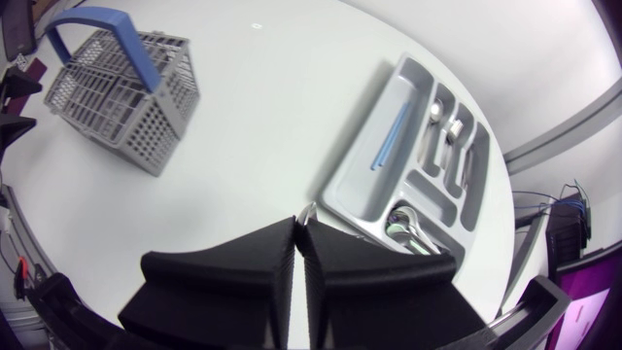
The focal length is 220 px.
[request] What's the camera depth reading for the pale grey plastic drawer organizer seen at (350,185) (centimetres)?
[reply] 31.8
[request] Which is farther away in this picture, the point at (446,69) or the point at (275,53)?
[reply] point at (446,69)
[request] Let me know the depth of the thin blue strip seen at (389,136). Use centimetres.
[reply] 35.7
[request] I need to know: is the point at (114,203) over 56 centimetres from the camera? Answer yes or no.
[reply] No.
[request] Estimate the camera's range to the point at (122,177). Use centimetres.
[reply] 24.7
[request] how far away is the point at (160,140) from the point at (130,239)
Use centimetres.
[reply] 14.8
[request] Need depth of the point at (130,239) from the camera. Use centimetres.
[reply] 22.4
